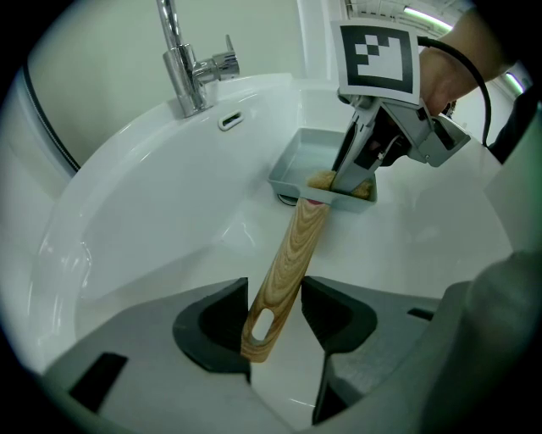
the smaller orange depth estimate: Not found.
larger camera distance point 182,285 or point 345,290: Point 182,285.
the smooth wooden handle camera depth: 11.1 centimeters.
